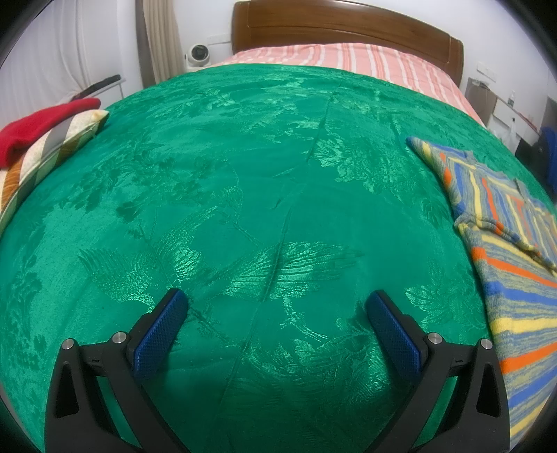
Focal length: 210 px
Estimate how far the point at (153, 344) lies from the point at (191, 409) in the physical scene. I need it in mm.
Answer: Approximately 38 mm.
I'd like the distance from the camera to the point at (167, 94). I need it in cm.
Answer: Approximately 38.8 cm.
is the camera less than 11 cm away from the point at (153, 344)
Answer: Yes.
